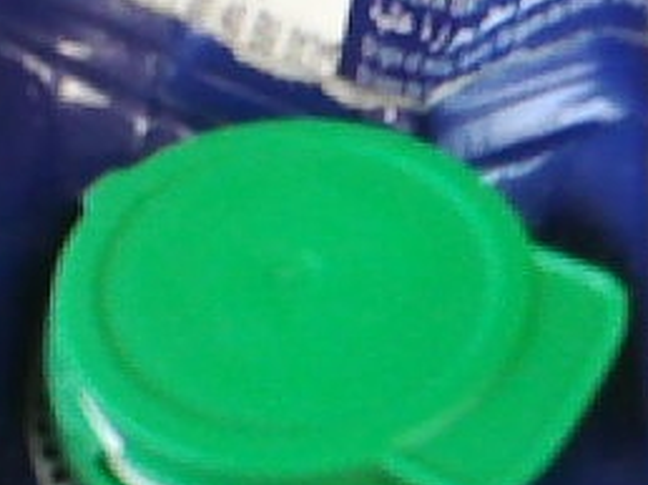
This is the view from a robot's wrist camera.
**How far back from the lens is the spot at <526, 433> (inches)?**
2.8

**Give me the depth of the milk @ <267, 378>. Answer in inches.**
2.8

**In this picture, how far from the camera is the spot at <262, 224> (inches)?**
3.1

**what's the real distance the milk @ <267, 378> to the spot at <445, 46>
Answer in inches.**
1.5

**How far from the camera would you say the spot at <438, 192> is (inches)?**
3.1

